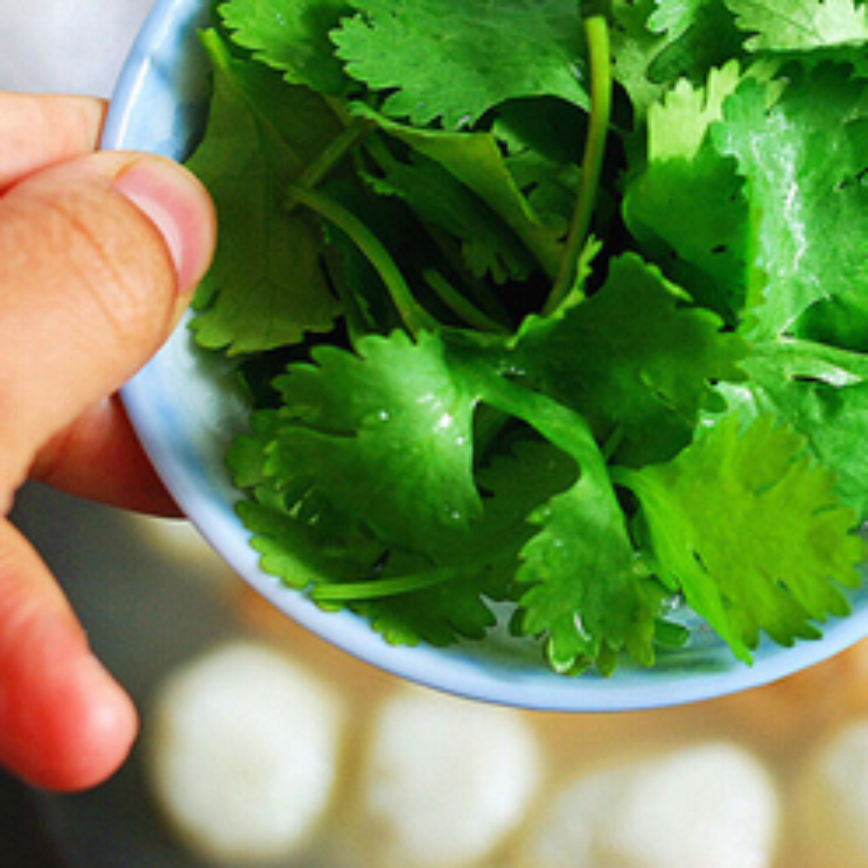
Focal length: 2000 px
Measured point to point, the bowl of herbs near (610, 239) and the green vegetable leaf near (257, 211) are 1.6 inches apart.
